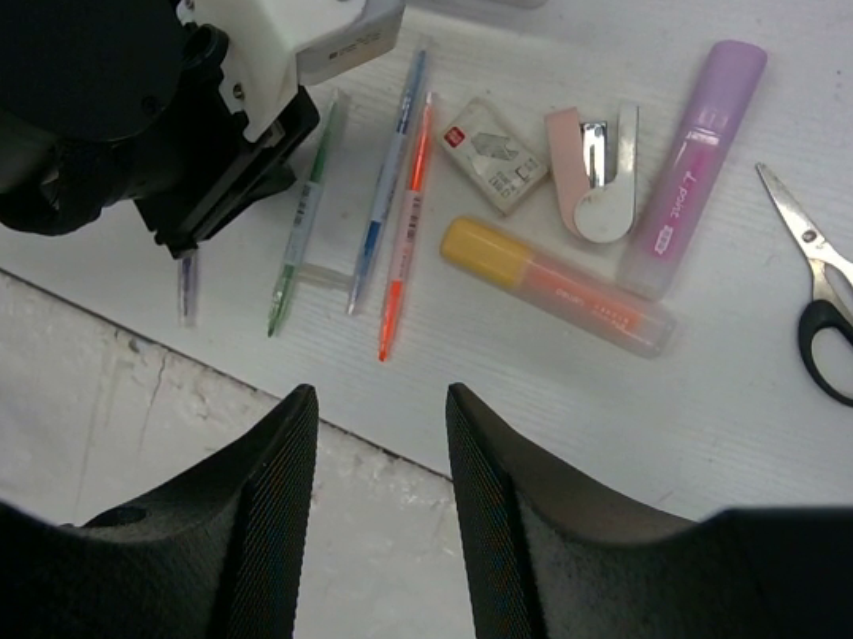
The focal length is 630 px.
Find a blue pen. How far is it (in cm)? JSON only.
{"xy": [417, 72], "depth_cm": 32.6}
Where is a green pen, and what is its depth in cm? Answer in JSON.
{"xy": [308, 202], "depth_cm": 35.3}
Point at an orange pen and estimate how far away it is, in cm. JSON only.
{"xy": [414, 194], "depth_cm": 32.6}
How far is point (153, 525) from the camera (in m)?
0.07
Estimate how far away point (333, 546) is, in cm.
35.2
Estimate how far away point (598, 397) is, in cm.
30.9
